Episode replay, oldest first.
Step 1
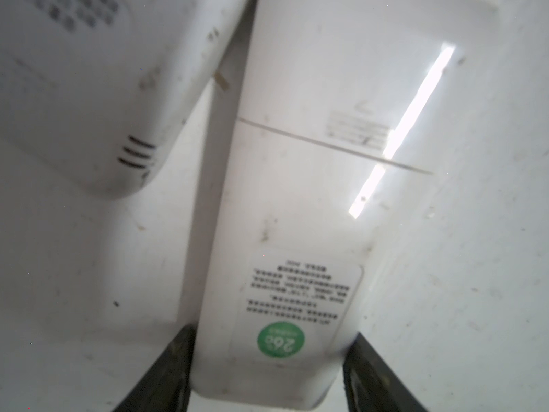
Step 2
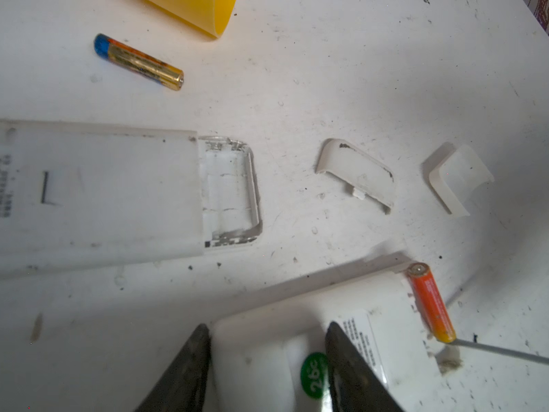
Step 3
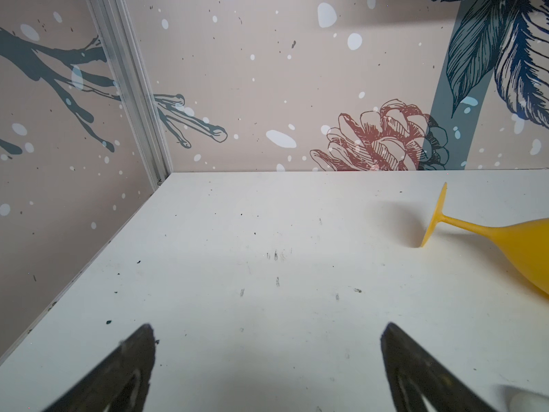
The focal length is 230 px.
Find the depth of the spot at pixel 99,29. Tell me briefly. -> The camera is 14.2 inches from the spot at pixel 99,29.
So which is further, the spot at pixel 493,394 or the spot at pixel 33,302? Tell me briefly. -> The spot at pixel 33,302 sits farther back.
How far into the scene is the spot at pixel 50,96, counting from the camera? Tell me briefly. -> 11.6 inches from the camera.
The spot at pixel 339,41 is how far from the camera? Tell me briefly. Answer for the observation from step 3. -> Looks like 15.4 inches.
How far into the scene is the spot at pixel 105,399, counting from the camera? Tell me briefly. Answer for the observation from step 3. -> The depth is 2.6 inches.
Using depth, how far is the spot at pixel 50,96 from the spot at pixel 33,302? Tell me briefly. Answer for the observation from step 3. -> Just about 9.8 inches.
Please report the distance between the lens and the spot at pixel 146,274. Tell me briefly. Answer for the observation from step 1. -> Its depth is about 3.3 inches.
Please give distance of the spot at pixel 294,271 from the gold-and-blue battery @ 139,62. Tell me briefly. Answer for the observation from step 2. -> My estimate is 5.0 inches.
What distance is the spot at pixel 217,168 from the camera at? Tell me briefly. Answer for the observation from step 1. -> I'd estimate 2.7 inches.
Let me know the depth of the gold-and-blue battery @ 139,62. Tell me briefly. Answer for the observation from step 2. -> The gold-and-blue battery @ 139,62 sits about 4.5 inches away.
